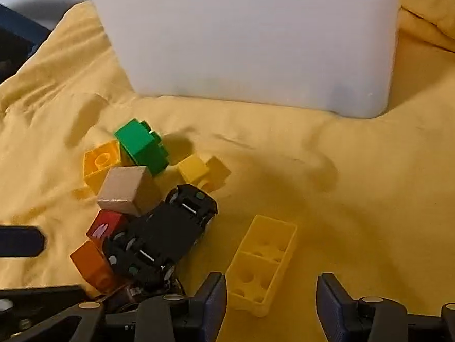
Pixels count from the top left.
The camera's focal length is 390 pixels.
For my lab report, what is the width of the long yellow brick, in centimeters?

Approximately 2.7 centimetres.

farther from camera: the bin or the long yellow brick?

The bin.

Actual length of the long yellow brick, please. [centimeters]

Approximately 5.2 centimetres.

